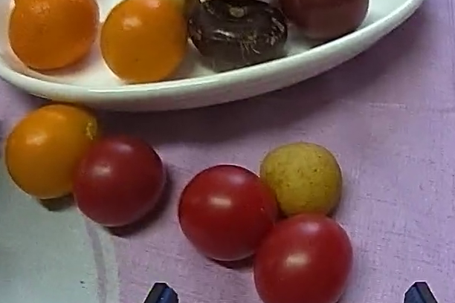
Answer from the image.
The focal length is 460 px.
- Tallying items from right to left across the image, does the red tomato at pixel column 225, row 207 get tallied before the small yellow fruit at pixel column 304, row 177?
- no
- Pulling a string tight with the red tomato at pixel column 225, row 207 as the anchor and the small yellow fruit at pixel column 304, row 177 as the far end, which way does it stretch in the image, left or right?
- right
